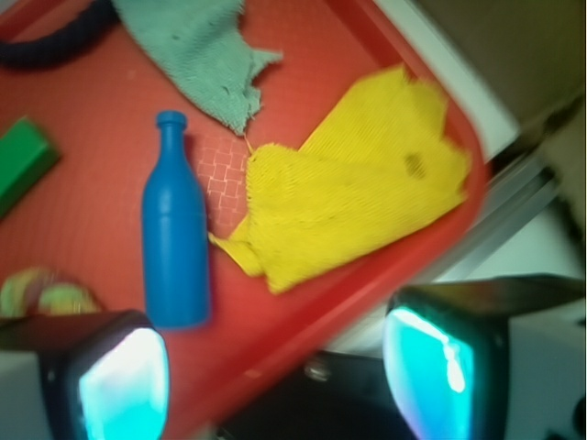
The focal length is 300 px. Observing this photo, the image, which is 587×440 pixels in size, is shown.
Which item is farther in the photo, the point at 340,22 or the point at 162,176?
the point at 340,22

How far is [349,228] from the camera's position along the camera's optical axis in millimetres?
155

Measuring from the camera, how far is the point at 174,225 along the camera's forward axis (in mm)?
144

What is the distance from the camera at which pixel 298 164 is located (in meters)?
0.17

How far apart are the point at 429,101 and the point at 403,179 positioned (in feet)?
0.17

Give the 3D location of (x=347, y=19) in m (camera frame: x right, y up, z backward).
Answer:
(0.044, 0.132, -0.188)

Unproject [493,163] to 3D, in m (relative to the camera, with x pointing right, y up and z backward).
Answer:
(0.138, 0.039, -0.185)

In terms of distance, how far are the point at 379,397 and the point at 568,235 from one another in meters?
0.16

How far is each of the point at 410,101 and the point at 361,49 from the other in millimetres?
48

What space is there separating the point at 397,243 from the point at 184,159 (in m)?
0.12

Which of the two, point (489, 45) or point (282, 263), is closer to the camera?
point (282, 263)

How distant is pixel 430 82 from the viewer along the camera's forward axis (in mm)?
174

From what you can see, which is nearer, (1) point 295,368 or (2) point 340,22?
(1) point 295,368

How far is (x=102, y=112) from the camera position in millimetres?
177

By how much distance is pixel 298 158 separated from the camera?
0.548 feet

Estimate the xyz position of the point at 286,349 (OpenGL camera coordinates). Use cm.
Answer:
(0.4, -6.4, -15.2)

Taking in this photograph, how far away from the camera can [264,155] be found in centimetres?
16.7

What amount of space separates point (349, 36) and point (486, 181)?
12.3 cm

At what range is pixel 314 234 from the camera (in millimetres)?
152

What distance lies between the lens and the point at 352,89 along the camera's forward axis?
18.1 centimetres

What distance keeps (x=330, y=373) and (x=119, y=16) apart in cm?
24.5
